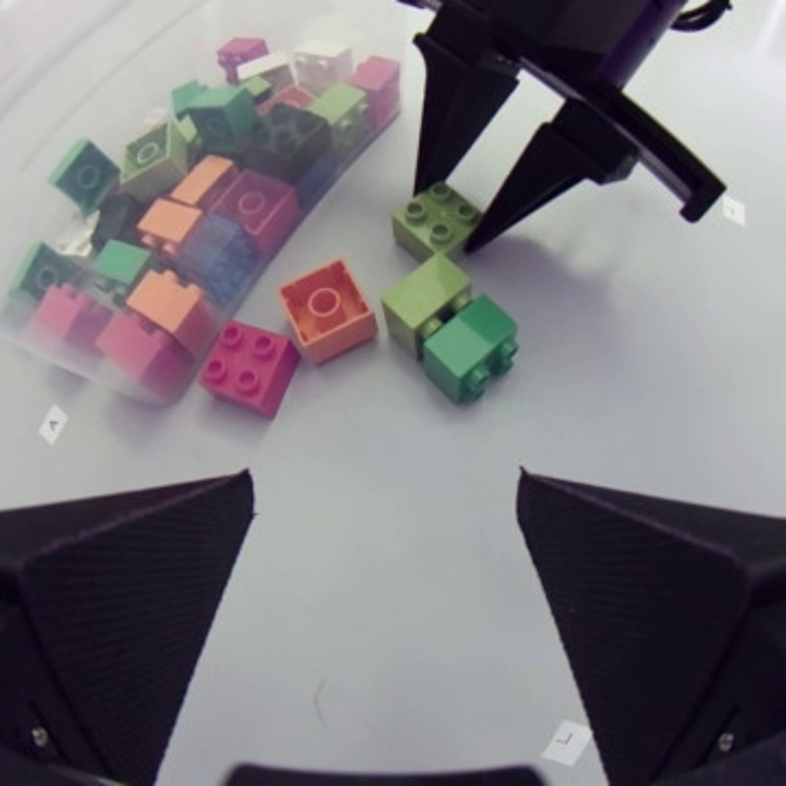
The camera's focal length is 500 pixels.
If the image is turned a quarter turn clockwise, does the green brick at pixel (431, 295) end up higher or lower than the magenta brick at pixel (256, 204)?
Lower.
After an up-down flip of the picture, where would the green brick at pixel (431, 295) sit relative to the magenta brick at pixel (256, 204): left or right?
Right.
